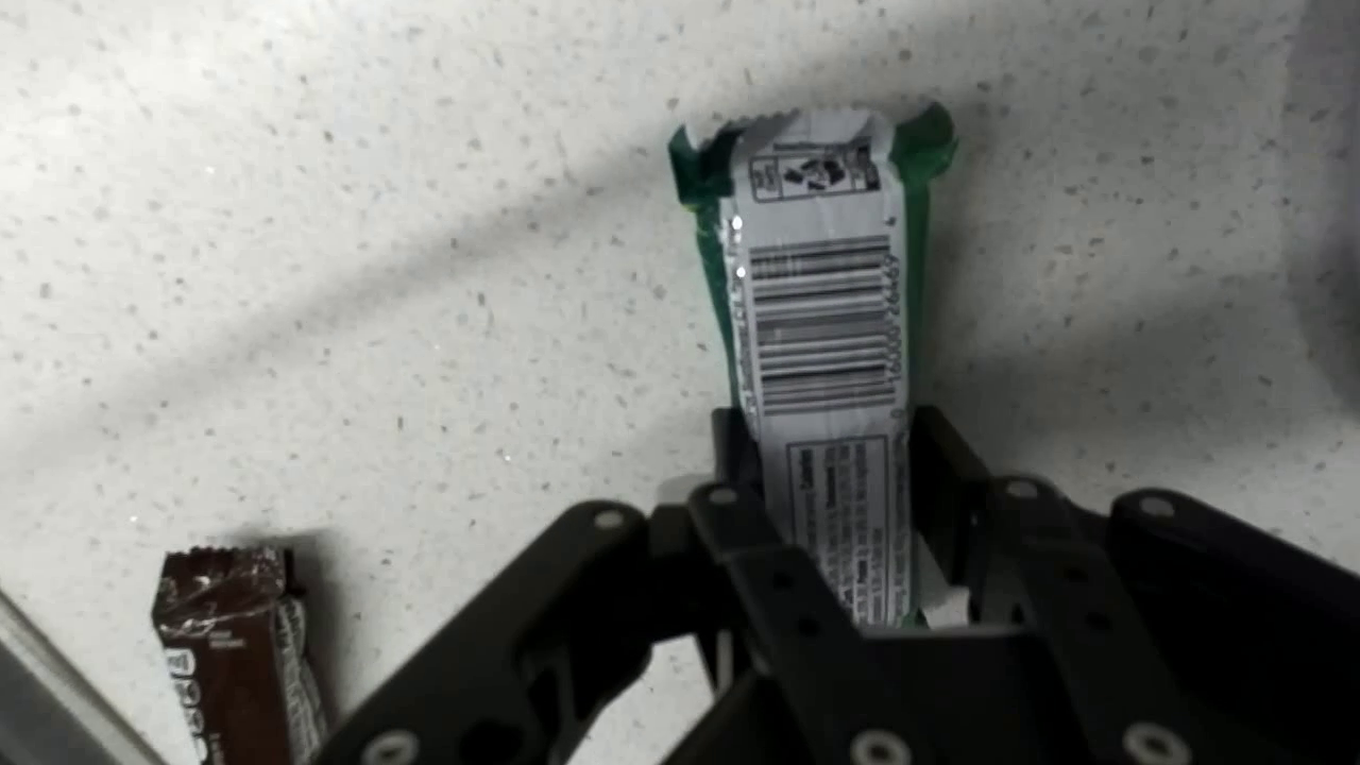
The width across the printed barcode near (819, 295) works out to 2.6 cm.
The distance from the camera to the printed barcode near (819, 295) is 14.4 cm.
